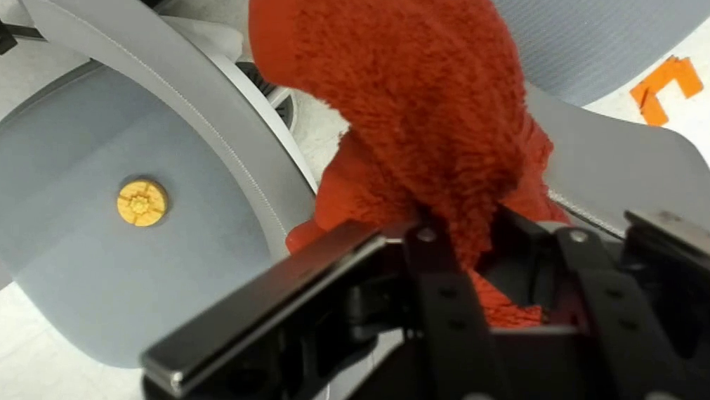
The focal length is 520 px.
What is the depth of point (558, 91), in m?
0.658
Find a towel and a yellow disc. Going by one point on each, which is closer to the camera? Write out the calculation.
Towel: at (421, 158), depth ~ 15.0 cm
Yellow disc: at (140, 200), depth ~ 78.0 cm
Compare the depths: 15.0 < 78.0
Answer: towel
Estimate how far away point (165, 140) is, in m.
0.785
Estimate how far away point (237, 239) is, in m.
0.813
